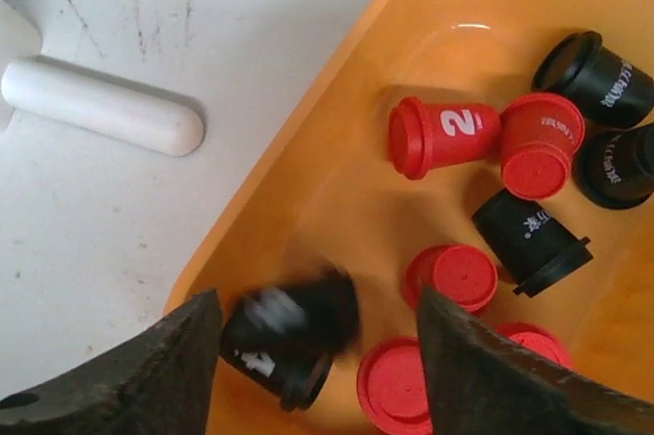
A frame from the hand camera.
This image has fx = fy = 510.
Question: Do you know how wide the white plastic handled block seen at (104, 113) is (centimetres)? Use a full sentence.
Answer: A gripper closing on the white plastic handled block seen at (104, 113) needs an opening of about 2.5 cm.

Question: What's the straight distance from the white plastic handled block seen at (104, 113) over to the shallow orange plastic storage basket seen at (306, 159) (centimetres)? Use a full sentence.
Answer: The straight-line distance between the white plastic handled block seen at (104, 113) and the shallow orange plastic storage basket seen at (306, 159) is 10.6 cm.

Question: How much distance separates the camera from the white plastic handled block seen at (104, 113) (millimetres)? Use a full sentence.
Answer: Seen from the camera, the white plastic handled block seen at (104, 113) lies at a depth of 247 mm.

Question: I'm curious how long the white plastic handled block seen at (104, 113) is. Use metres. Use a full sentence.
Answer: The length of the white plastic handled block seen at (104, 113) is about 0.104 m.

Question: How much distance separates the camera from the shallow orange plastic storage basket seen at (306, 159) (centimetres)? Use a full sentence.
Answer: The z-distance from the camera to the shallow orange plastic storage basket seen at (306, 159) is 21.2 cm.

